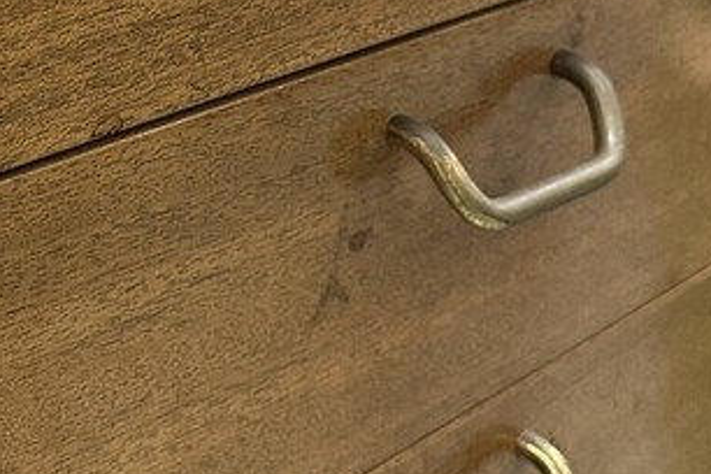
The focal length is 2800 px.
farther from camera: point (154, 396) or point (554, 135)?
point (554, 135)
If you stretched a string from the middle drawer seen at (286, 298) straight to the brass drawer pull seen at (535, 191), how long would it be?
10.9 cm
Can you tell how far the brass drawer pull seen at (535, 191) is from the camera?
102.0 cm
